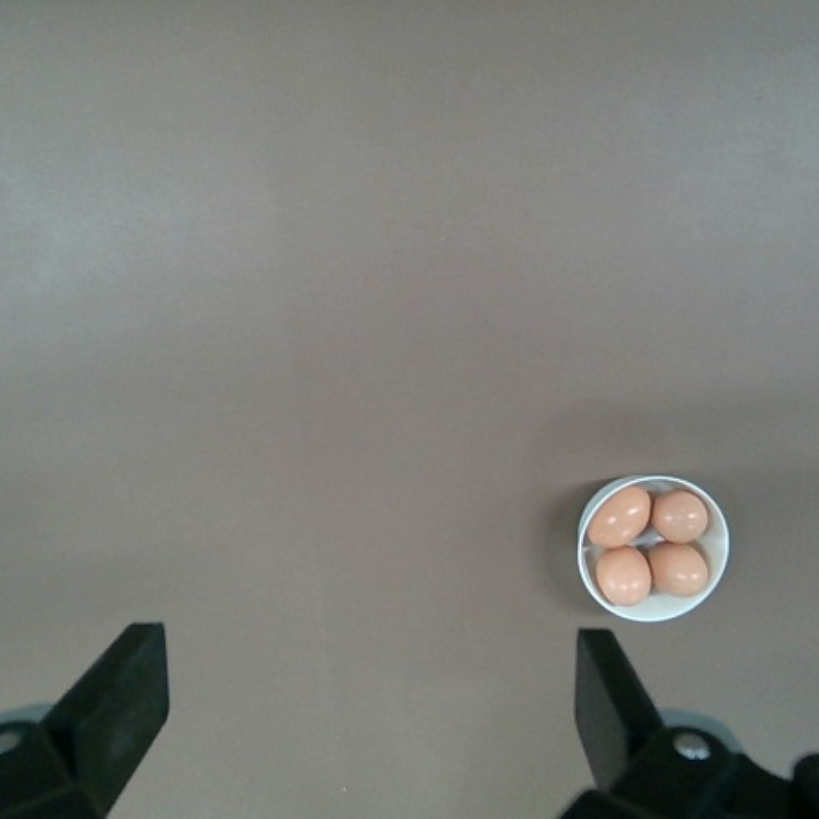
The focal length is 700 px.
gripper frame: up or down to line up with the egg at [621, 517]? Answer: down
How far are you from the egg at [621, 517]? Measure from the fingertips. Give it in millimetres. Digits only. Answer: 407
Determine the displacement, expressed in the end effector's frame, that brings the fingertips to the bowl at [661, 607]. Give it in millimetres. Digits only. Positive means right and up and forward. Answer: 201, -155, 365
